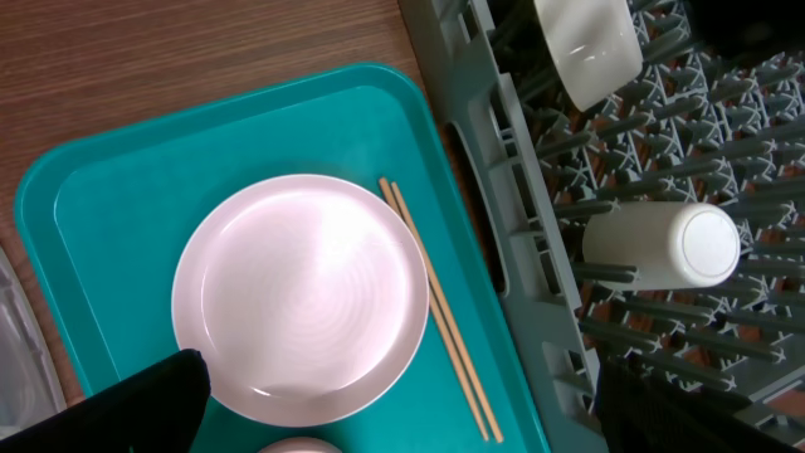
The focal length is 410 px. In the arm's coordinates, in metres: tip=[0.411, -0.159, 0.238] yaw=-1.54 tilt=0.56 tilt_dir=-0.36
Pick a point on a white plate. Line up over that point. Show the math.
White plate: pixel (299, 307)
Spot straight below the gripper: (332, 287)
Gap right in the image ≈ -0.024 m
Gap up in the image ≈ -0.015 m
Image right, in the arm's axes = (cos(yaw), sin(yaw)) = (cos(-1.54), sin(-1.54)) = (0.031, -1.000)
Image up, in the arm's axes = (-sin(yaw), cos(yaw)) = (1.000, 0.031)
Move = gap right × image right + gap up × image up = -0.024 × (0.031, -1.000) + (-0.015) × (1.000, 0.031) = (-0.016, 0.024) m
New position = tip + move = (0.411, -0.159) + (-0.016, 0.024) = (0.395, -0.135) m
Distance to move = √((-0.016)² + 0.024²) = 0.029 m
Lined up already (within 0.02 m)? 0.029 ≥ 0.02, so no
